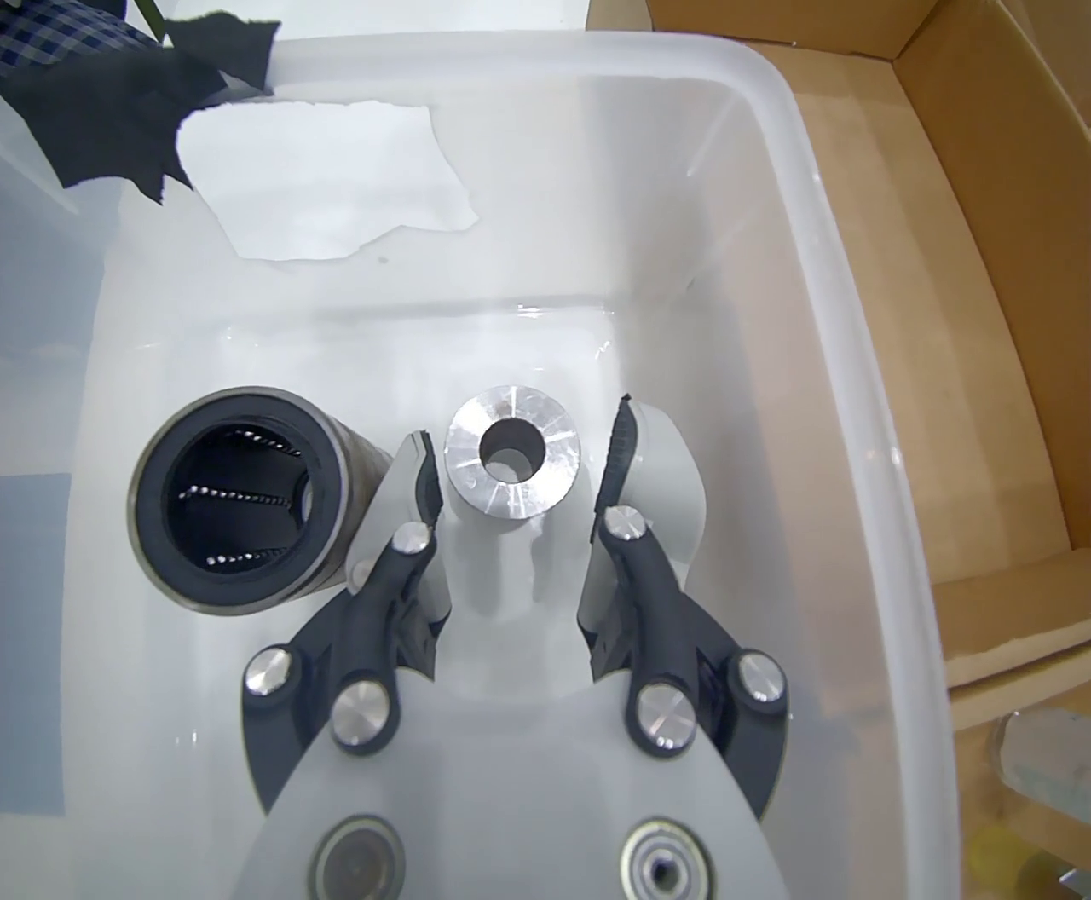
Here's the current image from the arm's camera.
Question: Camera-frame coordinates of the small metal bushing (x right, y forward, z up), in cm?
Answer: (-0.4, 11.2, -1.7)

Question: Output the position of the larger linear bearing relative to the camera: x, y, z in cm, axes x right, y forward, z up.
Answer: (-8.0, 11.3, -2.2)

